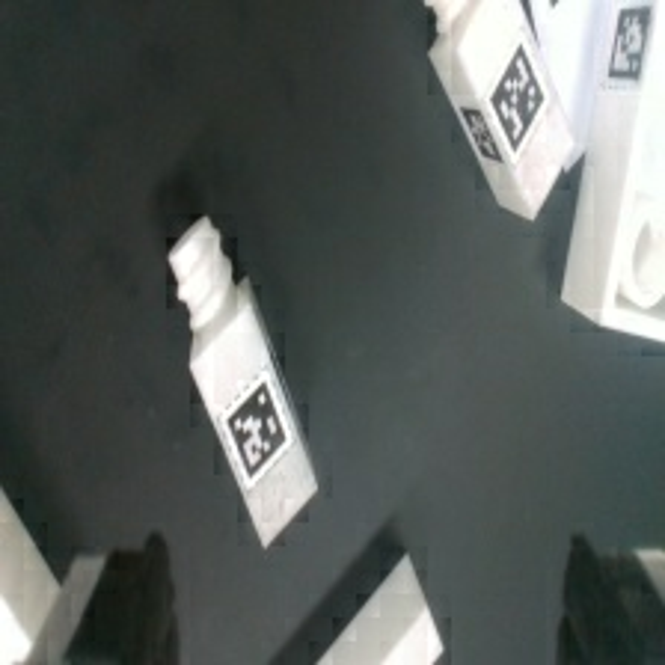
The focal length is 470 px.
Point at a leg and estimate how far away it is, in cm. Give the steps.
Position in the image: (238, 387)
Endpoints: (201, 393), (276, 367)
Apparent size = √((276 - 201)² + (393 - 367)²) = 79 px
Real size ≈ 3.3 cm
Depth = focal length × real size / apparent size = 470 × 3.3 / 79 = 19.6 cm
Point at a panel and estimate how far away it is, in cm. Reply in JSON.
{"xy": [624, 238], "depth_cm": 24.3}
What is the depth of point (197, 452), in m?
0.237
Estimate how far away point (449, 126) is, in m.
0.241
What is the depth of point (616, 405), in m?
0.295
